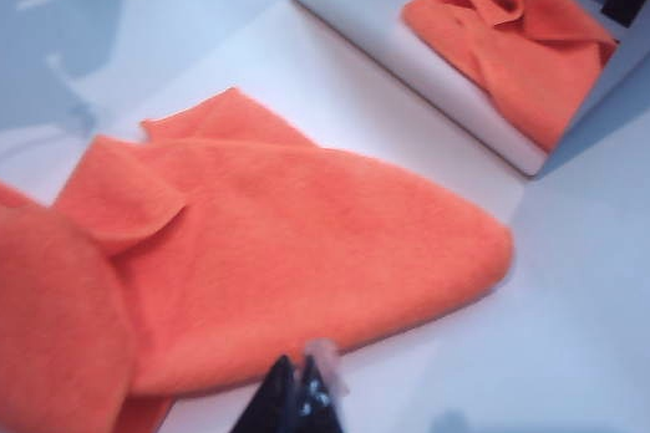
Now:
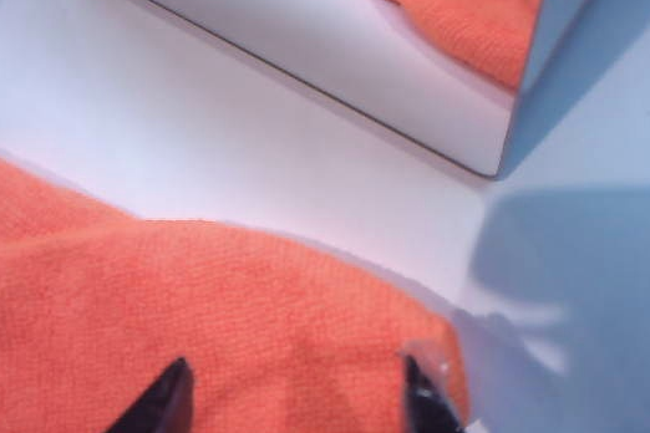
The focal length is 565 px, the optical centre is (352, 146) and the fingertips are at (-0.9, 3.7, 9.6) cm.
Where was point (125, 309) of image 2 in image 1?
[331, 192]
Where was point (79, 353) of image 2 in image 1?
[299, 209]
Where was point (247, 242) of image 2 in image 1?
[404, 174]
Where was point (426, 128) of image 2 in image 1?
[502, 145]
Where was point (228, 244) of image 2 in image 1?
[393, 173]
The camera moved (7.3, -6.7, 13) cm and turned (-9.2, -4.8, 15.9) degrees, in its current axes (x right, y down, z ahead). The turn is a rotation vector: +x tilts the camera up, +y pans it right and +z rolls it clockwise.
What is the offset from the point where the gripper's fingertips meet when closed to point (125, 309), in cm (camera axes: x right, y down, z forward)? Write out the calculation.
In image 1: (331, 192)
Lens distortion: small
Without the rotation = (331, 192) rotated by (9.2, 4.8, -15.9) degrees = (379, 100)
Shift in x = 379 - 125 = 254 px
Pixels from centre = 379 - 352 = 27 px
Depth = (focal length * move right - pixels from centre * move ahead) / shift = (565 * 7.3 - 27 * 13) / 254 = (4124.5 - 351) / 254 = 3773.5 / 254 = 14.9 cm
Right of the camera = (x - centre x) * depth / focal length = (125 - 352) * 14.9 / 565 = -6.0 cm
Down from the camera = (y - centre y) * depth / focal length = (309 - 146) * 14.9 / 565 = 4.3 cm
Offset = (right, down, depth) - fingertips = (-6.0, 4.3, 14.9) - (-0.9, 3.7, 9.6) = (-5.1, 0.6, 5.3) cm
Would closing now pinch that exact spot? no
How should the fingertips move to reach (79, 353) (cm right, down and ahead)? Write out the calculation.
In image 1: (299, 209)
Lens distortion: small
Without the rotation = (299, 209) rotated by (9.2, 4.8, -15.9) degrees = (353, 125)
Shift in x = 353 - 79 = 274 px
Pixels from centre = 353 - 352 = 1 px
Depth = (focal length * move right - pixels from centre * move ahead) / shift = (565 * 7.3 - 1 * 13) / 274 = (4124.5 - 13) / 274 = 4111.5 / 274 = 15.0 cm
Right of the camera = (x - centre x) * depth / focal length = (79 - 352) * 15.0 / 565 = -7.2 cm
Down from the camera = (y - centre y) * depth / focal length = (353 - 146) * 15.0 / 565 = 5.5 cm
Offset = (right, down, depth) - fingertips = (-7.2, 5.5, 15.0) - (-0.9, 3.7, 9.6) = (-6.3, 1.8, 5.4) cm
Would closing now pinch that exact spot? no
